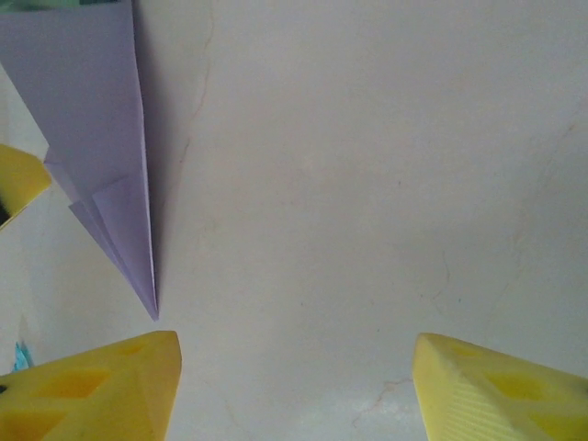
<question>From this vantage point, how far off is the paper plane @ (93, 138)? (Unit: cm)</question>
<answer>22 centimeters</answer>
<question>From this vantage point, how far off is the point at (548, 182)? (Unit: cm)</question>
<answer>12 centimeters</answer>
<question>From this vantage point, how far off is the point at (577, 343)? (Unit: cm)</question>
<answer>11 centimeters</answer>
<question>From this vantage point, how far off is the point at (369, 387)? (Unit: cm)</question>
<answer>16 centimeters</answer>
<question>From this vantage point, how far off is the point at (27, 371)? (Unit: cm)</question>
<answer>7 centimeters</answer>
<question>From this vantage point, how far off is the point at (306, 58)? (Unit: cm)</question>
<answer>16 centimeters</answer>
